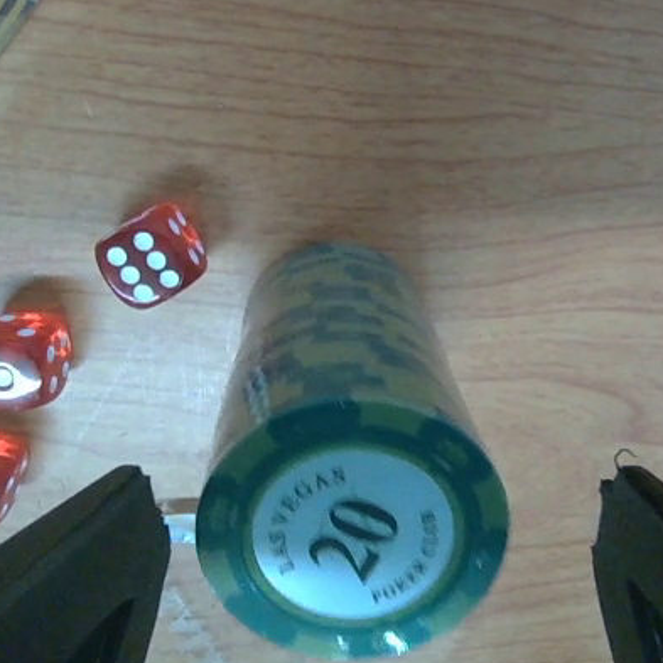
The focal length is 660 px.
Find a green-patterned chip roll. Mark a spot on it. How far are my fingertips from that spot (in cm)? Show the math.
Where the fingertips would meet: pixel (379, 499), depth ≈ 9.5 cm
Green-patterned chip roll: pixel (355, 523), depth ≈ 8.2 cm
Forward = object depth - fingertip depth = 8.2 - 9.5 = -1.3 cm
Right of the fingertips ≈ -0.3 cm
Down from the fingertips ≈ -0.2 cm
Distance = sqrt(forward^2 + right^2 + down^2) = sqrt((-1.3)^2 + (-0.3)^2 + (-0.2)^2) = 1.3 cm
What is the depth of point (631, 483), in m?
0.083
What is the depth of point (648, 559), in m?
0.077
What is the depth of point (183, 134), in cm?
13.3
